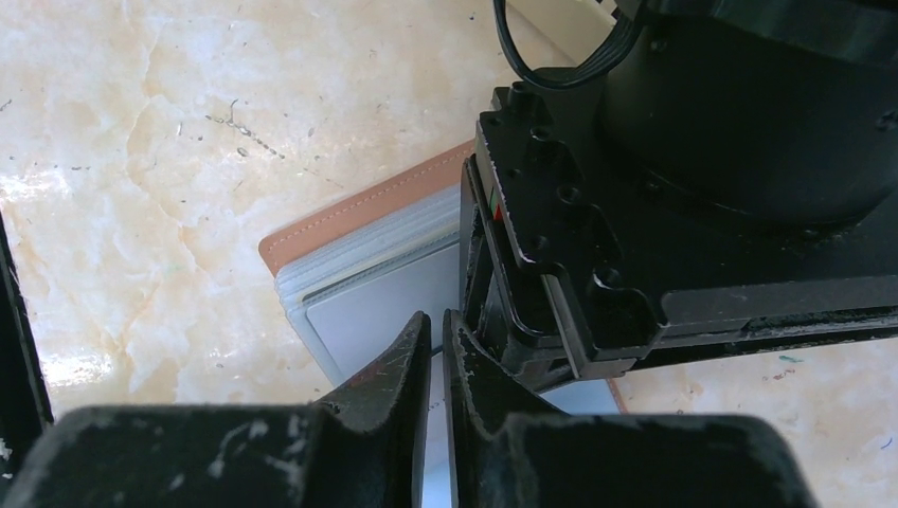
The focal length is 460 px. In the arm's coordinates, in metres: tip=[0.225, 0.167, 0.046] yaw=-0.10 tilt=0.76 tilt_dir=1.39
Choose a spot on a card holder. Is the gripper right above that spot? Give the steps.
Card holder: pixel (372, 307)
Where the gripper would land: (431, 297)
Gap right in the picture ≈ -0.022 m
Gap up in the picture ≈ 0.001 m
Picture right, in the arm's axes = (cos(yaw), sin(yaw)) = (cos(-0.10), sin(-0.10)) = (0.995, -0.100)
Picture up, in the arm's axes = (-sin(yaw), cos(yaw)) = (0.100, 0.995)
Move = gap right × picture right + gap up × picture up = -0.022 × (0.995, -0.100) + 0.001 × (0.100, 0.995) = (-0.022, 0.003) m
Goal = tip + move = (0.225, 0.167) + (-0.022, 0.003) = (0.203, 0.170) m
Distance to move = √((-0.022)² + 0.003²) = 0.022 m
Lined up (within 0.02 m)? 0.022 ≥ 0.02, so no
